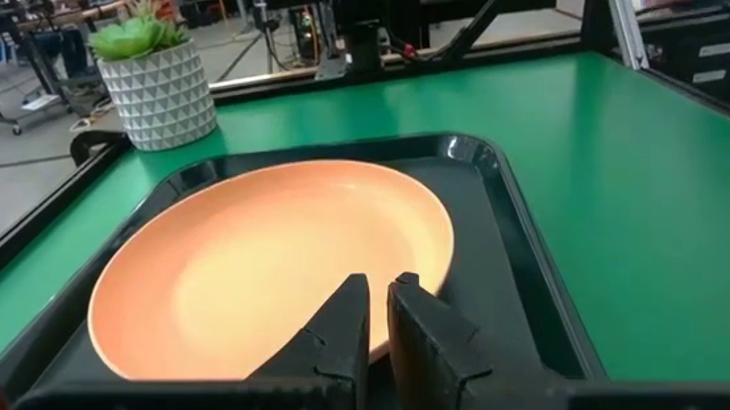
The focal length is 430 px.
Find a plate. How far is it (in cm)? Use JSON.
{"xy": [269, 266], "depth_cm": 36.6}
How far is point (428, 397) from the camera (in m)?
0.07
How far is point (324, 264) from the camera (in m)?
0.36
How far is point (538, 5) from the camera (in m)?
1.20
